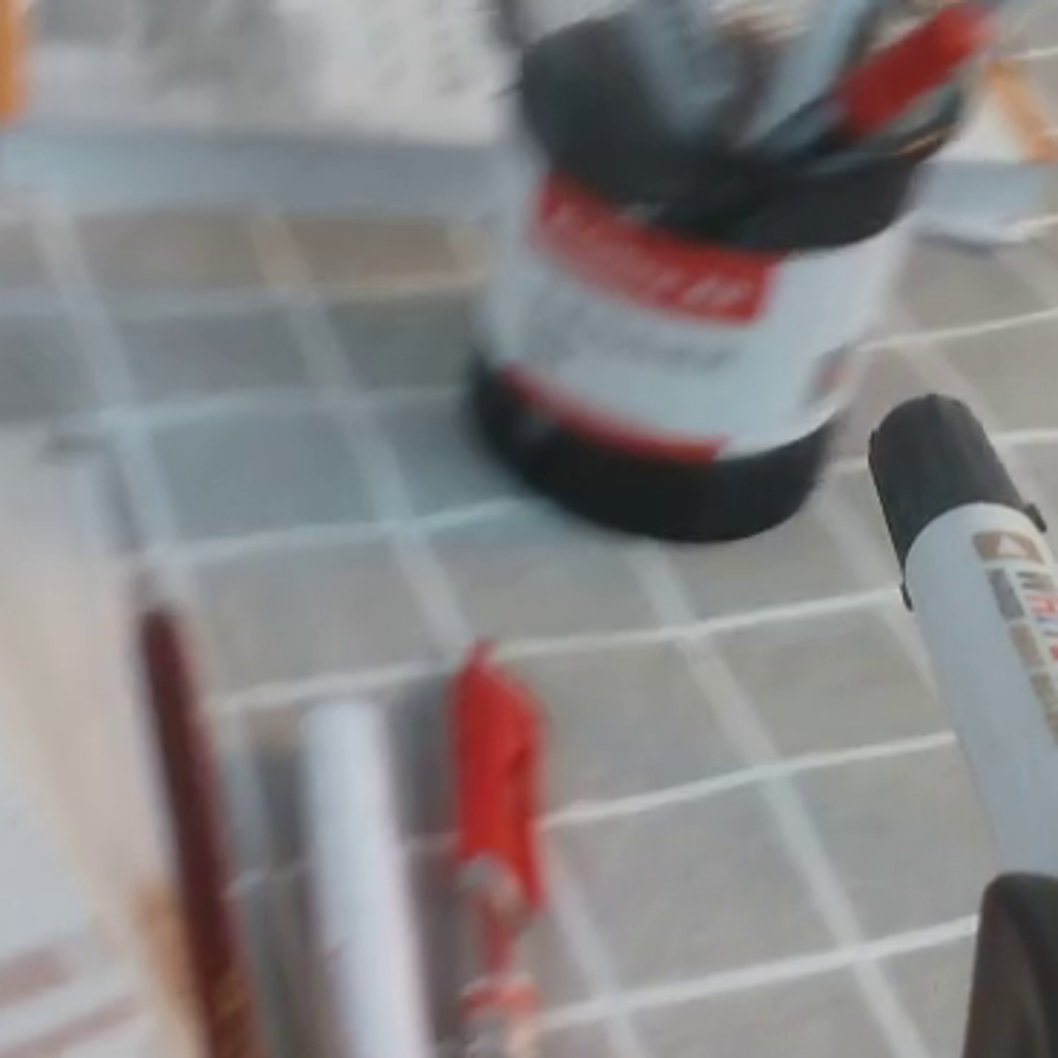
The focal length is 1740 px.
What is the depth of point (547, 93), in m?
0.317
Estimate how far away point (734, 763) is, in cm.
32.8
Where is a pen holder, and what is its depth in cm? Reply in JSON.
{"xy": [688, 291], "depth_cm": 31.7}
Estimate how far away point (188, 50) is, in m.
0.418
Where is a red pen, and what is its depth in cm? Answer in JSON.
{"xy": [495, 717], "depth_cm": 31.4}
